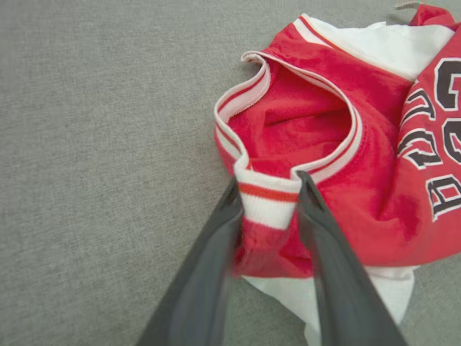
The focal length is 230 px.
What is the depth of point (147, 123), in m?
0.16
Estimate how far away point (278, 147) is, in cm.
16.1
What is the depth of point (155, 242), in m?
0.13
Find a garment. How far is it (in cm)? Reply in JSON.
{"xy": [397, 147], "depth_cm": 14.9}
